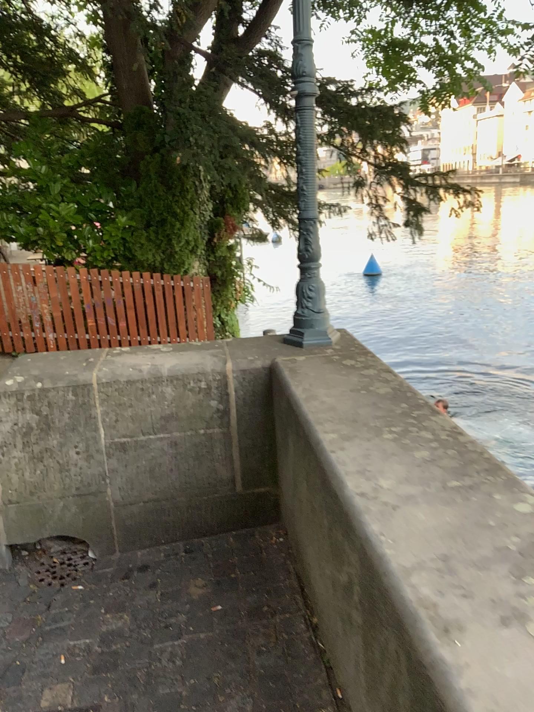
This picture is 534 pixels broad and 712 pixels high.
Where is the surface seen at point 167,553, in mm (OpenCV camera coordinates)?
(-438, 864, 2572)

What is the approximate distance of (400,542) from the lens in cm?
121

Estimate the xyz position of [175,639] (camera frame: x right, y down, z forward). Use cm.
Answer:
(-32, 98, 204)

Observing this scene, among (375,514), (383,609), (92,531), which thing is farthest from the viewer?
(92,531)

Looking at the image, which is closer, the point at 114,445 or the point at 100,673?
the point at 100,673

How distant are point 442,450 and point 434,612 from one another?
2.03 ft

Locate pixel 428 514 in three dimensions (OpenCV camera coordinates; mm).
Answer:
(351, 352, 1302)

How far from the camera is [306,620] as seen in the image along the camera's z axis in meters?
2.08

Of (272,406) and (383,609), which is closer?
(383,609)

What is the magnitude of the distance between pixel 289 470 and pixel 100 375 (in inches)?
34.7

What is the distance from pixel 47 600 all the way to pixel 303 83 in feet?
7.70

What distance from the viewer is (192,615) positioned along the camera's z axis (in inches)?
85.3

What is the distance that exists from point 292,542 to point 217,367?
77cm

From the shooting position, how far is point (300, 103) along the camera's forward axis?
8.17ft

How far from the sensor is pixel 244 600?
2215mm

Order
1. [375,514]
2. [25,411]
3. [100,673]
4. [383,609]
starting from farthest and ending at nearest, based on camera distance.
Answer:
[25,411] > [100,673] > [375,514] > [383,609]

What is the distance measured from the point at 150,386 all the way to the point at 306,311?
2.49ft

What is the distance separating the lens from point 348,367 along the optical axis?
7.58 ft

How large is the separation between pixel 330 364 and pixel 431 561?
1266 millimetres

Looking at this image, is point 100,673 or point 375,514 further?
point 100,673

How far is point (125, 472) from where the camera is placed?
2.56 m

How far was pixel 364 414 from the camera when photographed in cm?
186

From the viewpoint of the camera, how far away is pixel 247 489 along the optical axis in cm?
266
